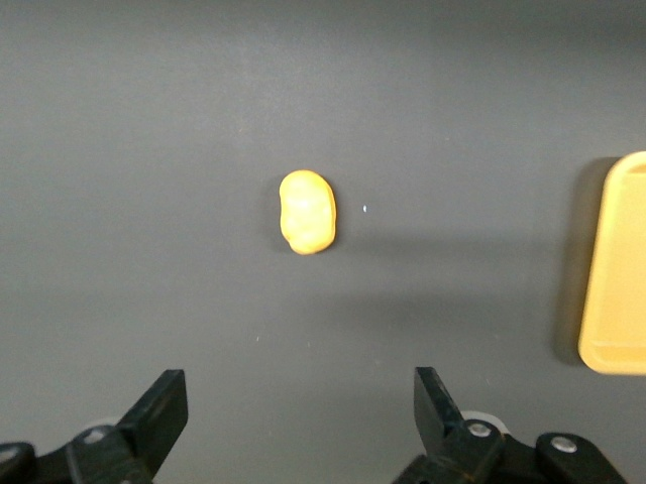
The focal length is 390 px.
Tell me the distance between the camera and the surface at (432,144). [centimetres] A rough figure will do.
~45cm

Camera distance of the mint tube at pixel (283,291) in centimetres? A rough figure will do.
no mint tube visible

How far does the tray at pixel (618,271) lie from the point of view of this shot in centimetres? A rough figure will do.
~47cm

